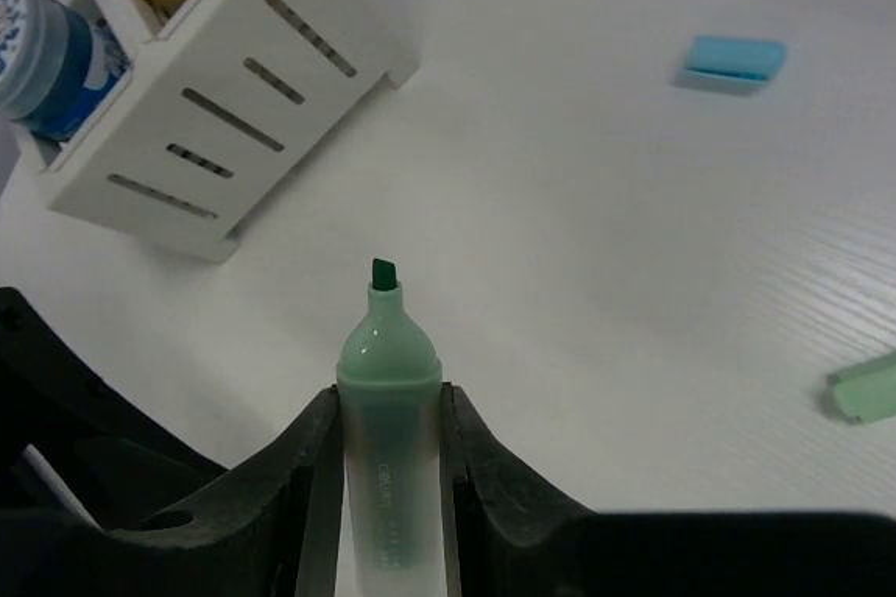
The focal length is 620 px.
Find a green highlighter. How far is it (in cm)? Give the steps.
Pixel: (871, 390)
Endpoints: (868, 362), (886, 416)
Span in pixels = sqrt((886 - 868)^2 + (416 - 362)^2) = 57 px
Physical span: about 2.3 cm
Depth = focal length * physical span / span in pixels = 620 * 2.3 / 57 = 25.0 cm
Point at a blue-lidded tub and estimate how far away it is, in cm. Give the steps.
Pixel: (33, 60)
Endpoints: (6, 117), (64, 7)
Span in pixels = sqrt((64 - 6)^2 + (117 - 7)^2) = 124 px
Physical span: about 6.0 cm
Depth = focal length * physical span / span in pixels = 620 * 6.0 / 124 = 30.0 cm
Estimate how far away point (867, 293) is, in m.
0.262
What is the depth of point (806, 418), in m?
0.266
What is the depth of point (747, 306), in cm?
28.2
